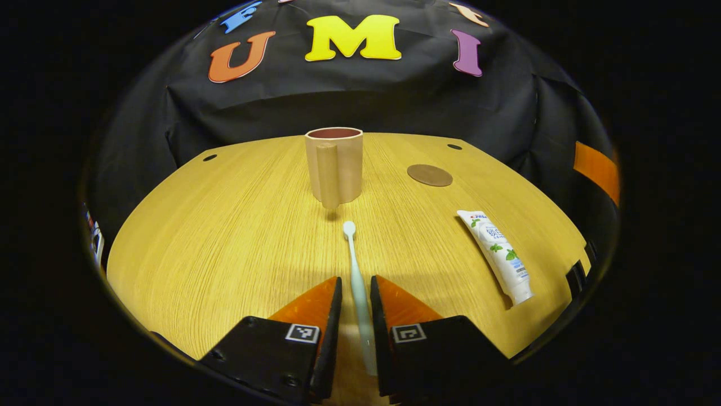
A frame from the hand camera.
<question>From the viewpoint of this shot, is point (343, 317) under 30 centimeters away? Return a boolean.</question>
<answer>True</answer>
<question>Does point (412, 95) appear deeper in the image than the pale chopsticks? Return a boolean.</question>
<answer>No pale chopsticks in view.</answer>
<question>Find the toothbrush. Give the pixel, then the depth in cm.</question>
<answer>(355, 270), 15.6 centimeters</answer>
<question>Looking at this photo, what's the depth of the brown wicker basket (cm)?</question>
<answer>Not in this picture.</answer>
